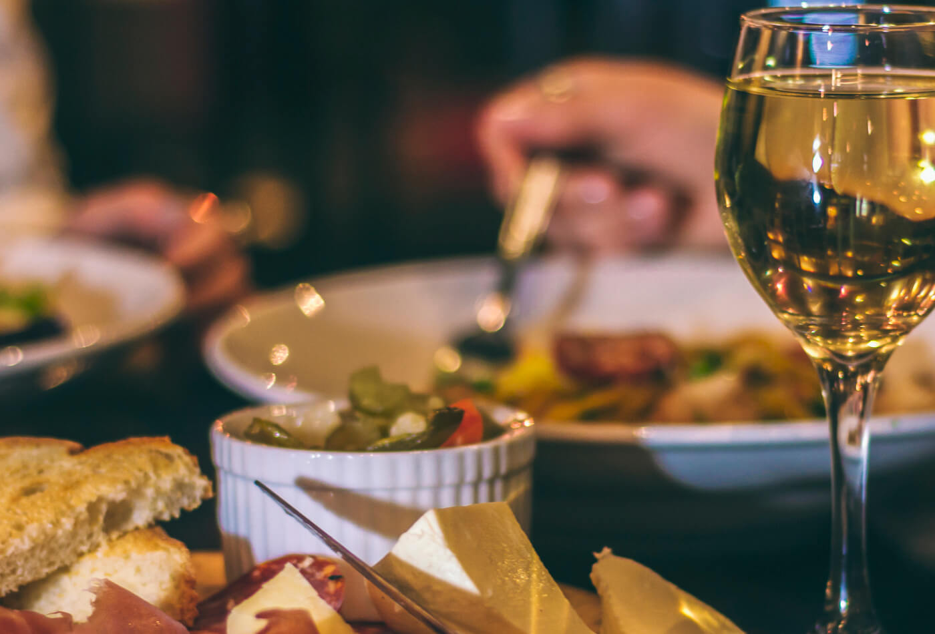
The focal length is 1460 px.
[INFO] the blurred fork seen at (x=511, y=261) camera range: 65 cm.
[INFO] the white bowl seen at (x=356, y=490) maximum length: 8 cm.
